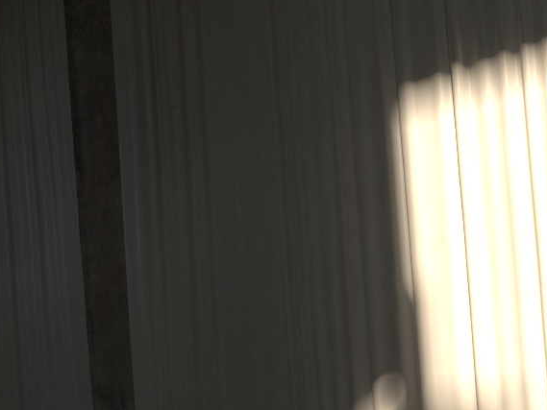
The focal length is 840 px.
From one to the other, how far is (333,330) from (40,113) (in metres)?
5.99

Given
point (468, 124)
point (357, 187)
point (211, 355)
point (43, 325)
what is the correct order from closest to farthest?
point (468, 124) → point (357, 187) → point (211, 355) → point (43, 325)

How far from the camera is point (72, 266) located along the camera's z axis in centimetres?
1182

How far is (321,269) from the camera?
9.26 metres

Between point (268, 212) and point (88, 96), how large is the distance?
3.86 metres

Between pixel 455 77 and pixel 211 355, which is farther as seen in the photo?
pixel 211 355

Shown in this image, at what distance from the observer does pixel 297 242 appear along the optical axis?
9425 mm

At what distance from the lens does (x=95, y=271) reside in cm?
1175

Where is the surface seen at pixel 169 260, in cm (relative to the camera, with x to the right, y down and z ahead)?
(-130, 68, 1059)

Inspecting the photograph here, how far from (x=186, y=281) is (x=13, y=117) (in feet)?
14.7

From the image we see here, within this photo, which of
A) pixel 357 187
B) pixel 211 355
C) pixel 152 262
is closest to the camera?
pixel 357 187

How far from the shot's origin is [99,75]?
12096mm

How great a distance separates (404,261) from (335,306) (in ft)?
2.94

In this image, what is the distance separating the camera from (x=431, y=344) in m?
8.32

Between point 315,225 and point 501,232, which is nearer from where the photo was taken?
point 501,232

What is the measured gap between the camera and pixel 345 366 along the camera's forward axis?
29.2ft

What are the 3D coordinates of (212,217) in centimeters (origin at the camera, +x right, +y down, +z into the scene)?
(-73, 15, 1032)

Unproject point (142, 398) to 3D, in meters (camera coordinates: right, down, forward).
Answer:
(-1.69, 2.49, 10.69)

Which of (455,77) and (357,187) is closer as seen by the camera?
(455,77)

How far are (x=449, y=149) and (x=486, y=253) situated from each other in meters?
1.08

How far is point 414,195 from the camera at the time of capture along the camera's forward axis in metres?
8.64

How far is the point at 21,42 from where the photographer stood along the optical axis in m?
13.0

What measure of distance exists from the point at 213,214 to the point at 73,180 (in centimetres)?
273
